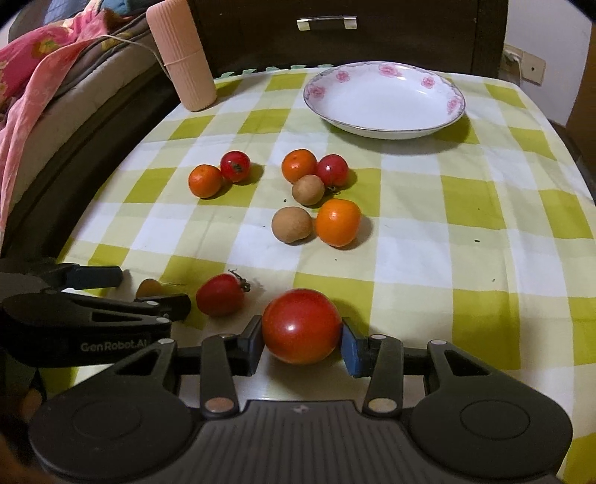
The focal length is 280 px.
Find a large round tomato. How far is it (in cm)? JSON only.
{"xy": [302, 327], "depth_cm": 11.8}
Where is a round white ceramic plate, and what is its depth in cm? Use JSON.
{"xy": [384, 101], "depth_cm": 28.2}
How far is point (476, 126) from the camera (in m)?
0.24
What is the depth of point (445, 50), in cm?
28.2
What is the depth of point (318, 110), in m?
0.27
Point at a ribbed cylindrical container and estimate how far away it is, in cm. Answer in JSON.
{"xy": [183, 56], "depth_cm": 26.8}
